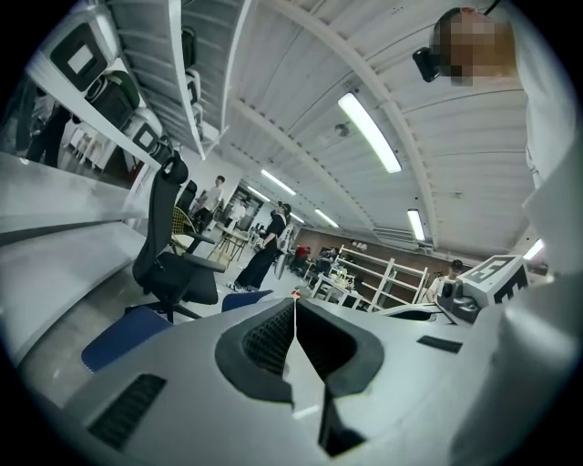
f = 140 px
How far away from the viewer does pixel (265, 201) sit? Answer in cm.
About 470.4 cm
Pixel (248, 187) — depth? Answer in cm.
About 459.0 cm
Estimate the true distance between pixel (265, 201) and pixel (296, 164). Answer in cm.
About 190.0 cm
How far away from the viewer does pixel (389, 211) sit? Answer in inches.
About 119.0 in
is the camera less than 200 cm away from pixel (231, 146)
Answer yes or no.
No
